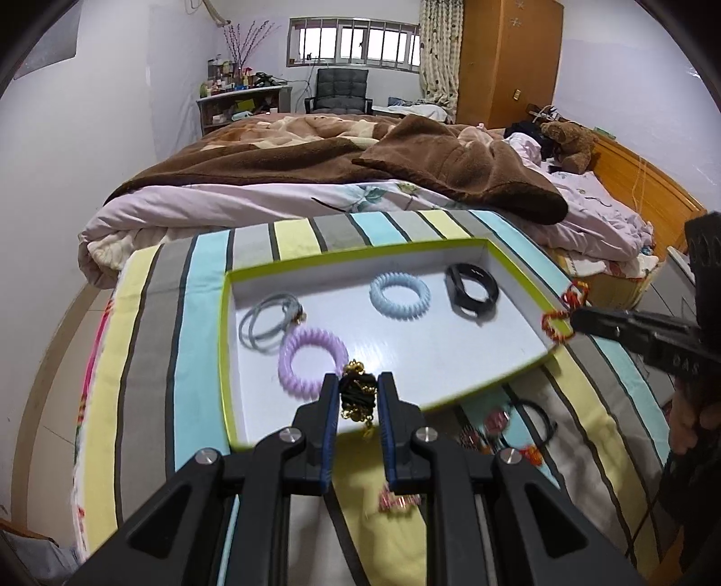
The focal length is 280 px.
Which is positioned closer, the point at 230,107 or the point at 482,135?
the point at 482,135

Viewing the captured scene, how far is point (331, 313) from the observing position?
234 mm

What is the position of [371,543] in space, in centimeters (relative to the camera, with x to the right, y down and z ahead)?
(0.9, 13.4, 11.7)

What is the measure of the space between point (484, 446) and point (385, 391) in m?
0.114

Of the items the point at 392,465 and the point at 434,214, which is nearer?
the point at 392,465

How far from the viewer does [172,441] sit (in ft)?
0.475

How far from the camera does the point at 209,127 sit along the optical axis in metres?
1.689

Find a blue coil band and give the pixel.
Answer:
(400, 295)

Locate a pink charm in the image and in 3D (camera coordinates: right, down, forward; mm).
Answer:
(496,421), at (103, 82, 172)

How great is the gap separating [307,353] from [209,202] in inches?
16.64

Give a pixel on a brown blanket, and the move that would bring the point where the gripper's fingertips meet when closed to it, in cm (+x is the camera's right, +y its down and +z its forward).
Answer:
(361, 158), offset (1.2, -39.9, 46.6)

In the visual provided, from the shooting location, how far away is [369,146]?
0.689 m

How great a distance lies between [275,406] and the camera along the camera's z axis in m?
0.174

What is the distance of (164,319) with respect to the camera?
215 mm

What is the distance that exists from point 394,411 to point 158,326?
23.0 centimetres

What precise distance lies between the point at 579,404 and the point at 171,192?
713mm

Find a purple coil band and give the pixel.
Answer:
(312, 363)

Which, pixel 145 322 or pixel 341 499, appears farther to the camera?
pixel 145 322

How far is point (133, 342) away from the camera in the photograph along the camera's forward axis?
0.634ft

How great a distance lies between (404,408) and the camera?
3.73 inches

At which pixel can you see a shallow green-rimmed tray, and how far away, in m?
(224,325), 0.187 m

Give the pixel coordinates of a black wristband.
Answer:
(471, 290)

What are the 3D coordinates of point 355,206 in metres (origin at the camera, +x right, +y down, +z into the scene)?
(-0.001, -0.195, 0.497)
